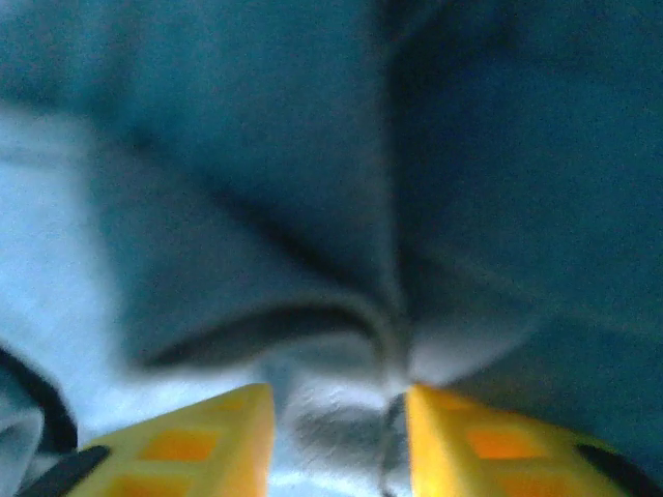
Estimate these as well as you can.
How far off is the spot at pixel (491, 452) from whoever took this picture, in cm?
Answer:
Approximately 7.1 cm.
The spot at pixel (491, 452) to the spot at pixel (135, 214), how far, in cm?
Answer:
Approximately 9.6 cm.
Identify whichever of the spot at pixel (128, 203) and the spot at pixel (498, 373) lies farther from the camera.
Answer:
The spot at pixel (128, 203).
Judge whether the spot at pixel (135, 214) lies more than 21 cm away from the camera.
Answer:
Nope.
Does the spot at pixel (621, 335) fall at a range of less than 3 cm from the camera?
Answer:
Nope.
